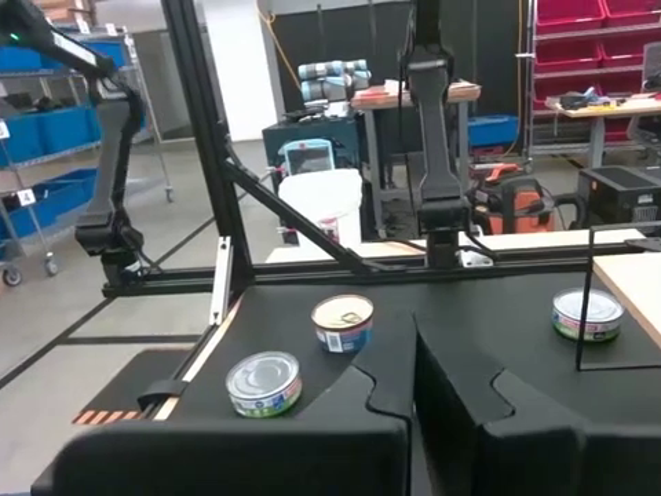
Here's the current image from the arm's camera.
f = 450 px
From the camera, how far is pixel (401, 342)?
0.3ft
Pick the farther one: pixel (163, 228) or pixel (650, 283).
Pixel (163, 228)
Pixel (401, 342) is how far from pixel (163, 228)?
14.1ft
What is the direct line distance between pixel (109, 412) and pixel (455, 313)?
5.7ft
Camera distance of pixel (455, 313)?
2.1ft
Pixel (83, 387) — depth?
7.0ft
What depth would a depth sensor at the camera report for pixel (24, 303)?
10.2ft
